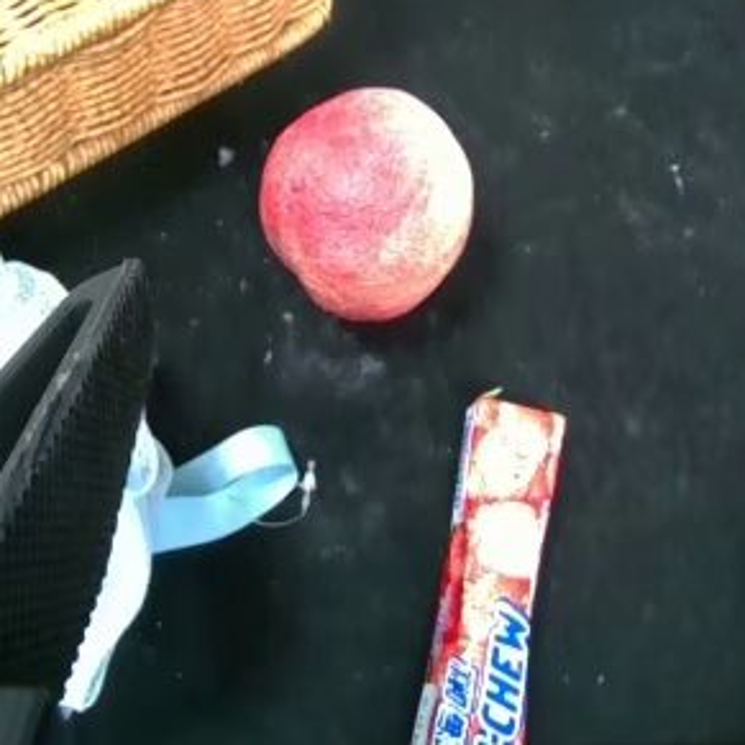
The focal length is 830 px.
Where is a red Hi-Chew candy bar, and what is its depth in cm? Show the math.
Location: (472, 705)
Edges: (443, 573), (534, 588)
Size in the image = √((534 - 443)² + (588 - 573)²) = 92 px
Physical size ≈ 2.7 cm
Depth = focal length · physical size / size in the image = 830 · 2.7 / 92 = 24.4 cm
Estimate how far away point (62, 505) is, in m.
0.087
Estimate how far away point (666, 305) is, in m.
0.309
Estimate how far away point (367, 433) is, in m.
0.273
